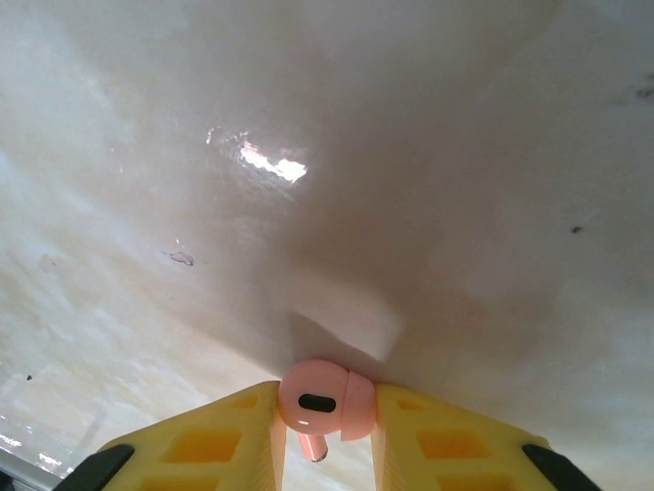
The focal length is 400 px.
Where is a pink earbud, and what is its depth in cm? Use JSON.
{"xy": [325, 399], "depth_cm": 8.2}
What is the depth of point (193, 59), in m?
0.06
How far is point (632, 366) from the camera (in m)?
0.07
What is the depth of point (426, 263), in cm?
6.8
